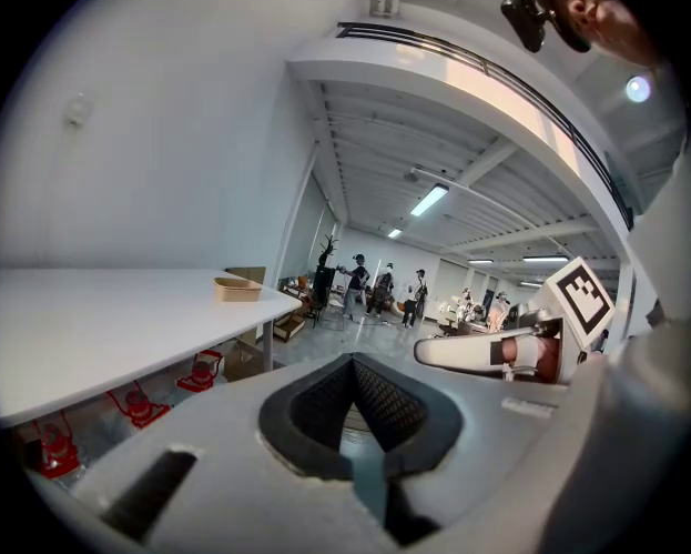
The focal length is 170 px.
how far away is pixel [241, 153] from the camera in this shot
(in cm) 84.4 centimetres or so.
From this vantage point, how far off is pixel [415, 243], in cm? Roughly 442.3 centimetres from the viewpoint.
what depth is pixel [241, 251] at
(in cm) 121.9 centimetres or so.
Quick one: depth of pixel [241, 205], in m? About 1.050 metres from the camera.
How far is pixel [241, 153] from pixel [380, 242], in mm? roughly 4043 millimetres
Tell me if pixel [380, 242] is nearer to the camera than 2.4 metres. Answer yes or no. no
